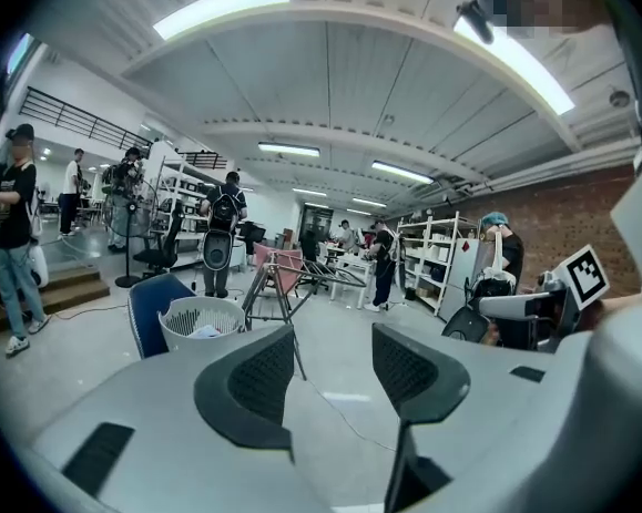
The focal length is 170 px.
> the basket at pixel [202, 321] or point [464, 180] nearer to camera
the basket at pixel [202, 321]
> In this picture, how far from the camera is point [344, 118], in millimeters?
around 1995 millimeters
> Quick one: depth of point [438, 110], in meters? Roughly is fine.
around 1.30 meters
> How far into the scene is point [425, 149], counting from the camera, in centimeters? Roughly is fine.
around 219 centimeters
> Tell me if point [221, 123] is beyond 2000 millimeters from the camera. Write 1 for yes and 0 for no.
1
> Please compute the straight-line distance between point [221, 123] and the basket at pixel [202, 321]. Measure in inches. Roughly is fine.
around 141 inches
